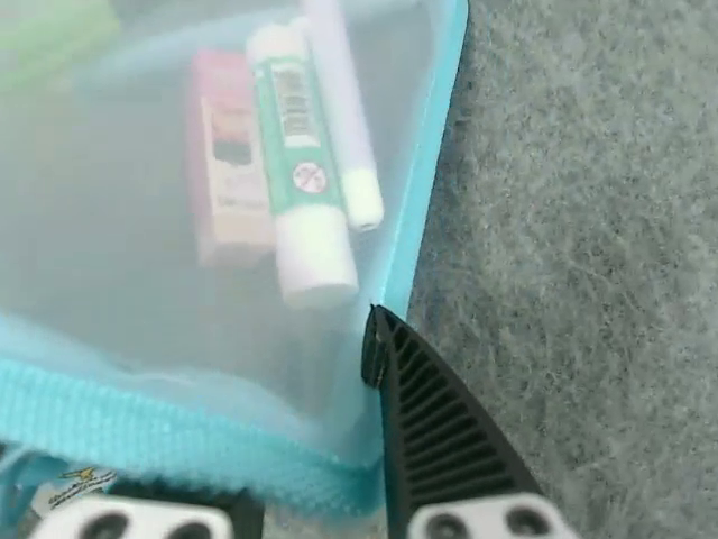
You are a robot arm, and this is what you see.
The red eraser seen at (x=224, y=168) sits 15.9cm from the camera.
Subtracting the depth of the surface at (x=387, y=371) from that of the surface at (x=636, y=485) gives 10.2cm.
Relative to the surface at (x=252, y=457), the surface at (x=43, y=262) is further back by 5.6cm.
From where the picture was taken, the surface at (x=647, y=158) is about 21.1cm away.
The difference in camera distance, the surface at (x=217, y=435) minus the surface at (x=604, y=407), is -12.5cm.
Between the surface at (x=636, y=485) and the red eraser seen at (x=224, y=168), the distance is 20.4cm.
